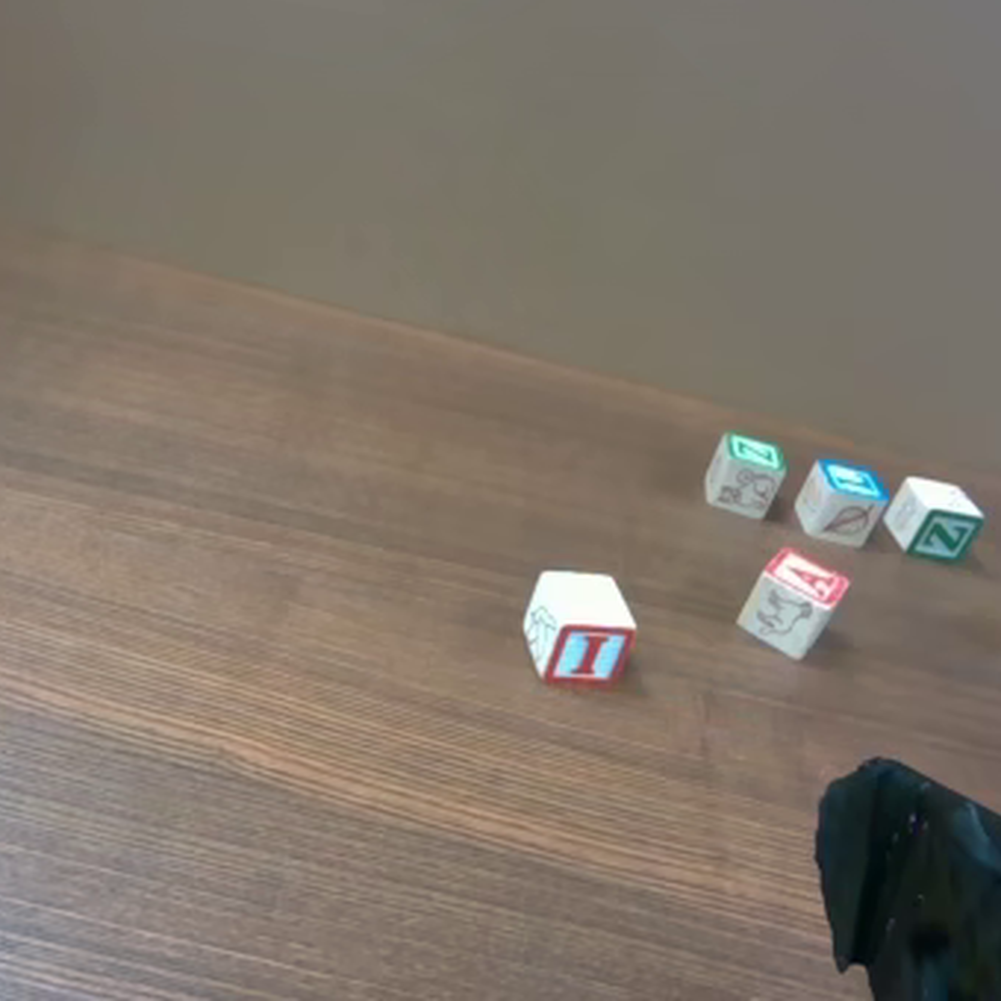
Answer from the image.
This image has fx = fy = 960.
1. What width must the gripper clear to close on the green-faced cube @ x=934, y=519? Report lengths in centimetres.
4.1 centimetres
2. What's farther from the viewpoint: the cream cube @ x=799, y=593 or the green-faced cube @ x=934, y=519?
The green-faced cube
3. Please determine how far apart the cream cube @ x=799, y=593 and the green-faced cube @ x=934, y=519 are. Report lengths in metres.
0.147 metres
